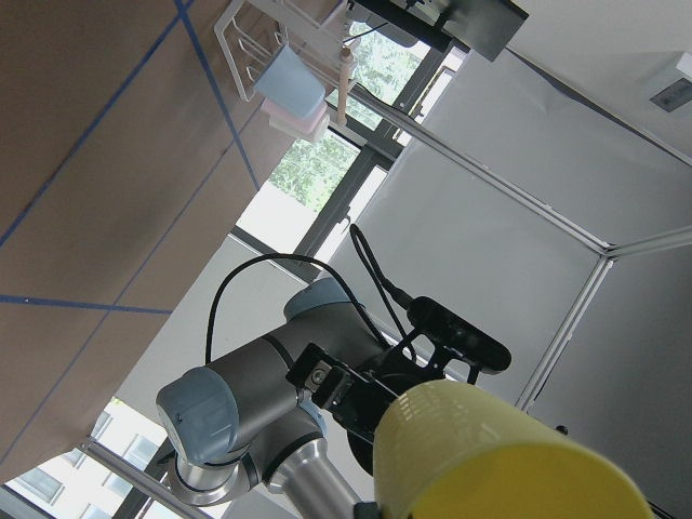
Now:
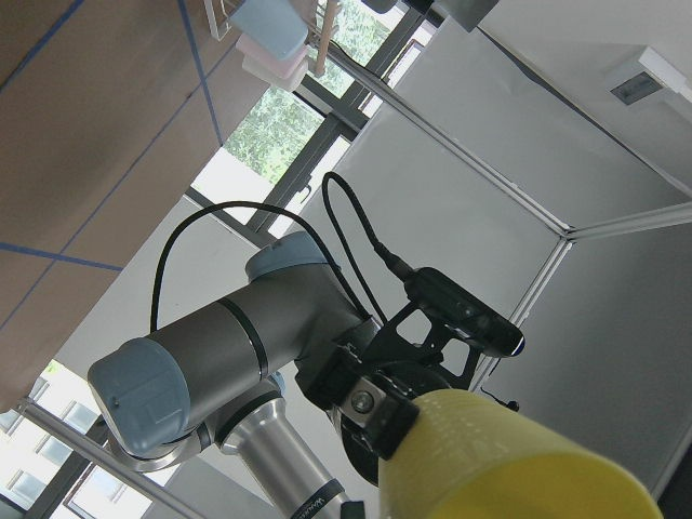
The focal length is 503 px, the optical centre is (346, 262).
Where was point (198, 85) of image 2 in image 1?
[232, 142]
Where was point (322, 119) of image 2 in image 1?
[358, 151]
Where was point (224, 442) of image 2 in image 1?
[270, 481]
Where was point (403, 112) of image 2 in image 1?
[431, 145]
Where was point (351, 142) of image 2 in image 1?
[387, 172]
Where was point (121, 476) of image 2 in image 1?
[178, 510]
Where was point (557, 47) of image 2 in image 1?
[589, 61]
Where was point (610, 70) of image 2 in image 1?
[647, 80]
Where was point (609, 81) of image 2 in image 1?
[647, 90]
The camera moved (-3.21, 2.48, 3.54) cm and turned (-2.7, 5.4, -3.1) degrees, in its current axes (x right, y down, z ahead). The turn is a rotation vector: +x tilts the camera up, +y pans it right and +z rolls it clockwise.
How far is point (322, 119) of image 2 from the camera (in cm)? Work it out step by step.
Match in image 1: (358, 151)
Lens distortion: small
With the camera's turn undone = (358, 151) rotated by (2.7, -5.4, 3.1) degrees = (317, 125)
Parallax in y = 125 - 119 = 6 px, too small to triangulate
Depth by eye ~ 282.8 cm
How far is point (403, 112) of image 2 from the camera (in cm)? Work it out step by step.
Match in image 1: (431, 145)
Lens distortion: small
With the camera's turn undone = (431, 145) rotated by (2.7, -5.4, 3.1) degrees = (390, 125)
Parallax in x = 390 - 403 = -13 px
Pixels from centre = 390 - 346 = 44 px
Depth = (focal length * move right - pixels from centre * move ahead) / parallax = (503 * (-3.21) - 44 * 3.54) / (-13) = (-1614.63 - 155.76) / (-13) = -1770.39 / (-13) = 136.2 cm
